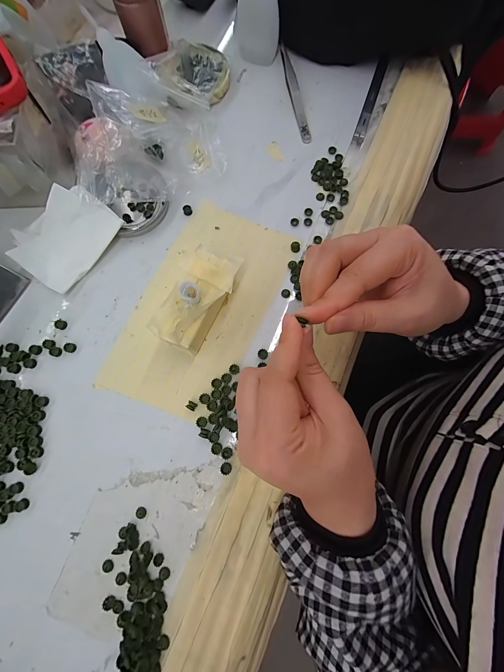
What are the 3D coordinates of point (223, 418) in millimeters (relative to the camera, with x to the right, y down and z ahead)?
(-24, 68, 226)

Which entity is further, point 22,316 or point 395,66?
point 395,66

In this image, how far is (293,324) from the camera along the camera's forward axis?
0.161 m

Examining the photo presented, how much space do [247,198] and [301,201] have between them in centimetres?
5.3

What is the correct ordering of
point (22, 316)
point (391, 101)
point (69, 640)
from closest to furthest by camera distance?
point (69, 640) < point (22, 316) < point (391, 101)

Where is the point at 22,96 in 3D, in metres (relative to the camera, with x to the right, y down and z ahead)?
(-0.179, -0.187, 0.214)

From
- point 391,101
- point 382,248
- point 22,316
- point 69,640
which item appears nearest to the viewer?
point 382,248

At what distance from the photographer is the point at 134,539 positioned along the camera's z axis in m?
0.210

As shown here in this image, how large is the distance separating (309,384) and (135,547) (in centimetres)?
18.6

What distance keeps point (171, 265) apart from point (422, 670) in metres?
0.367

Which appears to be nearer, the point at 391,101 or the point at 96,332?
the point at 96,332

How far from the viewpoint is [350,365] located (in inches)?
9.47

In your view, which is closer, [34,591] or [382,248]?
[382,248]

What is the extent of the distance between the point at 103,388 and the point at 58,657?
189 mm

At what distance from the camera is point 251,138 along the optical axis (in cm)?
28.7

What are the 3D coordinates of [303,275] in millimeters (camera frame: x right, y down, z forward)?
(36, -43, 193)

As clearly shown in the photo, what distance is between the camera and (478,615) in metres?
0.146

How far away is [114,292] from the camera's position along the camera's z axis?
256 millimetres

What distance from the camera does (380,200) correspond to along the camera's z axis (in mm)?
266

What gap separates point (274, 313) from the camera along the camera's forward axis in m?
0.251

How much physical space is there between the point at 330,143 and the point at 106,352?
1.000ft

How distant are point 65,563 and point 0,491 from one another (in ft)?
0.252

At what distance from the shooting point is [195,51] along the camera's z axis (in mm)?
297
